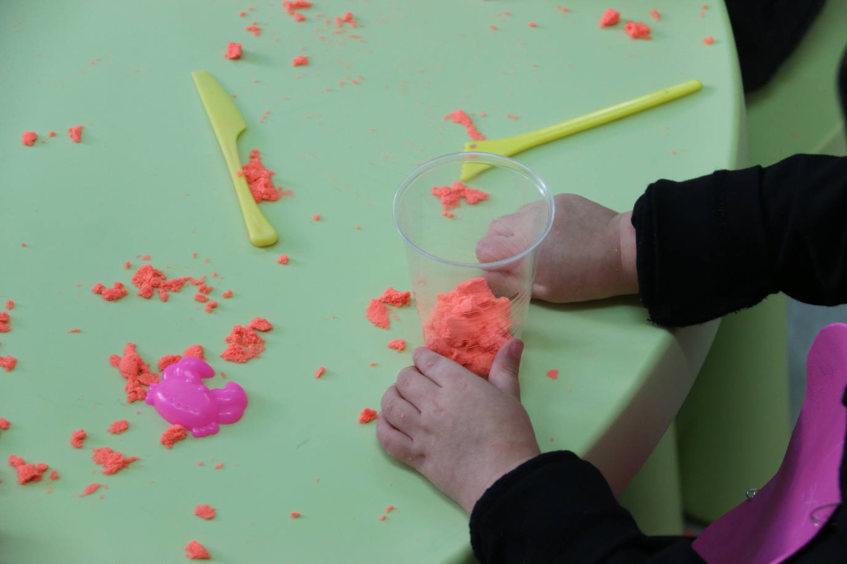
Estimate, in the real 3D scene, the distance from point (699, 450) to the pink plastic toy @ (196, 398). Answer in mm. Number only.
410
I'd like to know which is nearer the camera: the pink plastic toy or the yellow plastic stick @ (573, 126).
pink plastic toy
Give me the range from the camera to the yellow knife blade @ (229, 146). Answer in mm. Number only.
634
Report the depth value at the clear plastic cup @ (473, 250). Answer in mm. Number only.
581
